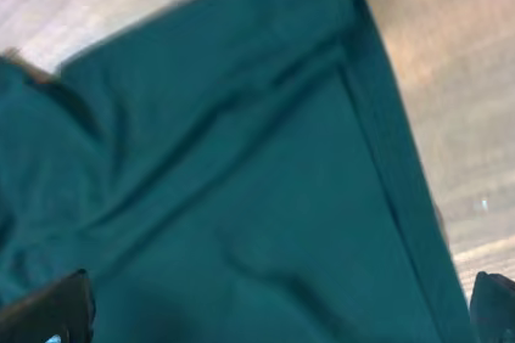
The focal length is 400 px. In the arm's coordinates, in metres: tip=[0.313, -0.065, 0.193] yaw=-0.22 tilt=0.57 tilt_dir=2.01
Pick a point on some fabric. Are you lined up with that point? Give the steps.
Fabric: at (199, 170)
Spot straight below the gripper: (395, 198)
Error right in the image ≈ -0.171 m
Error up in the image ≈ 0.016 m
Image right, in the arm's axes = (cos(yaw), sin(yaw)) = (cos(-0.22), sin(-0.22)) = (0.976, -0.218)
Image up, in the arm's axes = (-sin(yaw), cos(yaw)) = (0.218, 0.976)
Move = error right × image right + error up × image up = -0.171 × (0.976, -0.218) + 0.016 × (0.218, 0.976) = (-0.163, 0.053) m
Target = tip + move = (0.313, -0.065) + (-0.163, 0.053) = (0.150, -0.012) m
Distance to move = √((-0.163)² + 0.053²) = 0.171 m
Lined up (within 0.02 m)? 0.171 ≥ 0.02, so no
